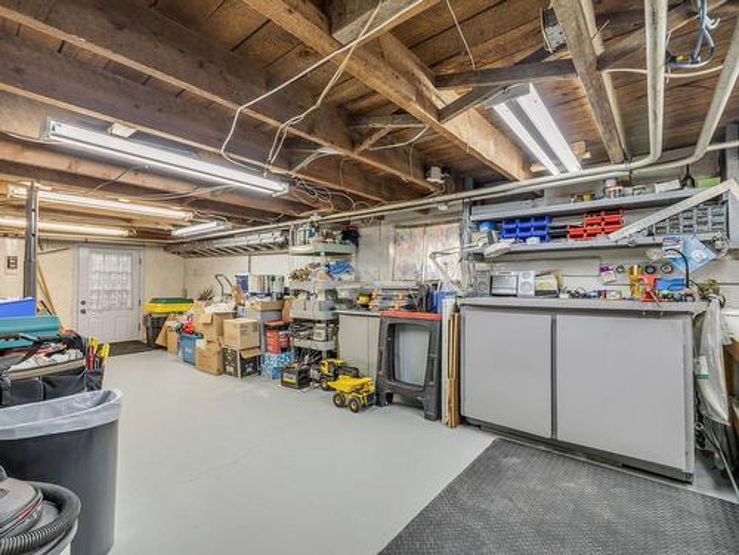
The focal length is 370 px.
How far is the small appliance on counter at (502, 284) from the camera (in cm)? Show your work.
Edges: (490, 284), (518, 284)
Real size ≈ 24.5 cm
Apparent size = 518 - 490 = 28 px
Depth = focal length · real size / apparent size = 370 · 24.5 / 28 = 323.8 cm
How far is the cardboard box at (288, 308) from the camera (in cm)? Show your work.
Edges: (288, 297), (286, 322)
Real size ≈ 37.0 cm
Apparent size = √((288 - 286)² + (322 - 297)²) = 25 px
Depth = focal length · real size / apparent size = 370 · 37.0 / 25 = 547.6 cm
